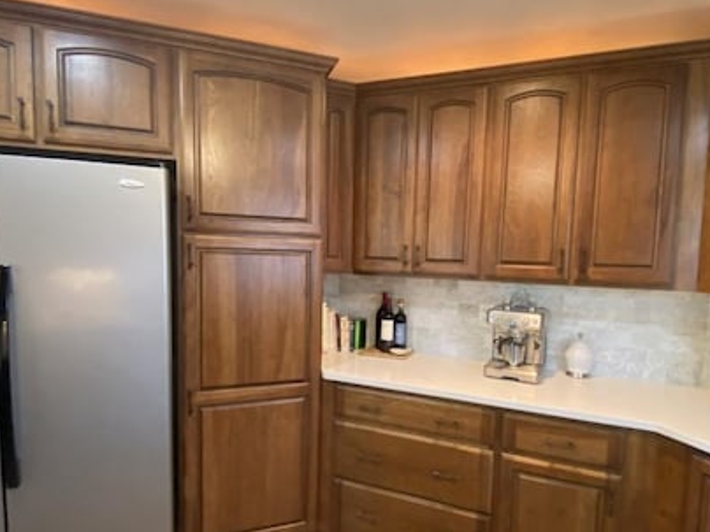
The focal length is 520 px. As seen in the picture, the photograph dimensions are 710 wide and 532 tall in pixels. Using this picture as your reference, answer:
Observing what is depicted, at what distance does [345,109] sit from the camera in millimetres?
2706

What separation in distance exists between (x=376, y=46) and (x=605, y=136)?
1.17 metres

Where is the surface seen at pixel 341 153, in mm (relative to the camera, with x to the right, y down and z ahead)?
(-61, -569, 2709)

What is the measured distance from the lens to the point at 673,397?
210 centimetres

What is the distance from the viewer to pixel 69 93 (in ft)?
6.72

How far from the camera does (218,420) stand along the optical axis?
7.49 feet

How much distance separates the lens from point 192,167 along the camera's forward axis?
221 centimetres

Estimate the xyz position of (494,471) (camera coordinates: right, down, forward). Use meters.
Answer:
(0.58, 0.86, 2.09)

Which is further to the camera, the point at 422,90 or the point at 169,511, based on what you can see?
the point at 422,90

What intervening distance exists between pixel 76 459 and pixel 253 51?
68.5 inches

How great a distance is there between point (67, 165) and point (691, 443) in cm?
232

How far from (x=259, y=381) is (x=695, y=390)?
1947mm

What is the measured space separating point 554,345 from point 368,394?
992 mm

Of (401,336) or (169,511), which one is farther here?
(401,336)

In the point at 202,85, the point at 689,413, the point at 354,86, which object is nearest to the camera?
the point at 689,413

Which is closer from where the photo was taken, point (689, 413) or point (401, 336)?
point (689, 413)

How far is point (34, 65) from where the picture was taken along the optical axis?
2.00 m

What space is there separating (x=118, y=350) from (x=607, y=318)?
7.09ft

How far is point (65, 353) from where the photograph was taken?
1883 mm

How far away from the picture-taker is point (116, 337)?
1.94 metres

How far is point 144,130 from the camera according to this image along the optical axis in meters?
2.15

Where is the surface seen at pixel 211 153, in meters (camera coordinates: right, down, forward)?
(-0.59, -0.46, 2.24)

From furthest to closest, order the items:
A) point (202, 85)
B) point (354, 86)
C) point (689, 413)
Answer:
point (354, 86) → point (202, 85) → point (689, 413)
